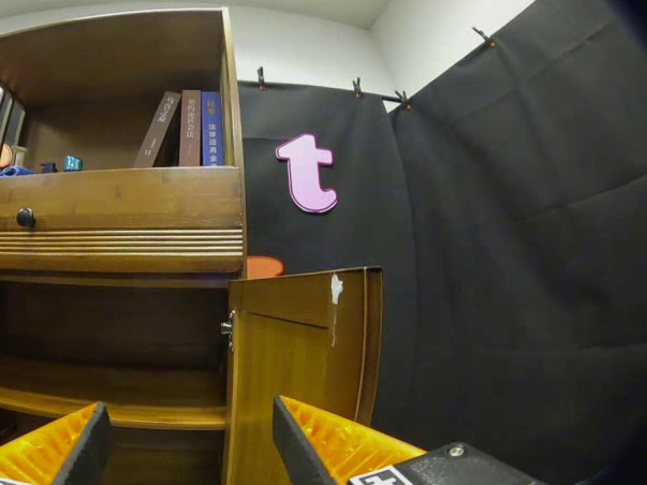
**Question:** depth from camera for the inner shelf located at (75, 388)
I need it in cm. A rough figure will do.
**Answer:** about 44 centimetres

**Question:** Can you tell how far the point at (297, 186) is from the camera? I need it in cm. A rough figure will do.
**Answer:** about 108 centimetres

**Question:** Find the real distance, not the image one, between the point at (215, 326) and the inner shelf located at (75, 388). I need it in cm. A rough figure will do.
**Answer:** about 37 centimetres

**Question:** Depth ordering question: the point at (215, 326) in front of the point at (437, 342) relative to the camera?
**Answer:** yep

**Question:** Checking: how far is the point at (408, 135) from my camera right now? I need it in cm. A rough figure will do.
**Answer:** about 132 centimetres

